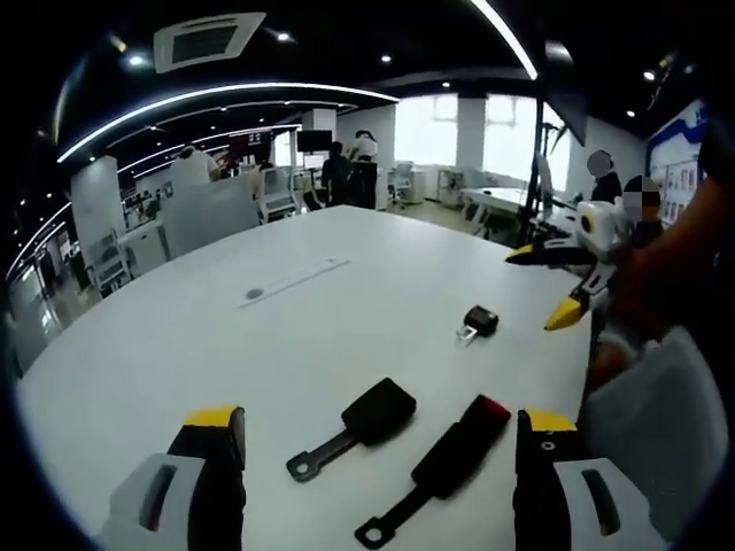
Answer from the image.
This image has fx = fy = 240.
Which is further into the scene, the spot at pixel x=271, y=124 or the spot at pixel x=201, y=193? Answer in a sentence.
Of the spot at pixel x=271, y=124 and the spot at pixel x=201, y=193, the one sitting further away is the spot at pixel x=271, y=124.

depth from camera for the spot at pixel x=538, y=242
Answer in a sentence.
The spot at pixel x=538, y=242 is at a depth of 0.29 meters.

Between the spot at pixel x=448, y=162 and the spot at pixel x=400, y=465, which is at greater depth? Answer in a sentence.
Checking the spot at pixel x=448, y=162 against the spot at pixel x=400, y=465, the farther from the camera turns out to be the spot at pixel x=448, y=162.

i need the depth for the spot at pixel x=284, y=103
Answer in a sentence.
Looking through the camera, the spot at pixel x=284, y=103 is about 4.48 meters away.

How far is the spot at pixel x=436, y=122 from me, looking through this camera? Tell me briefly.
The depth of the spot at pixel x=436, y=122 is 4.23 meters.

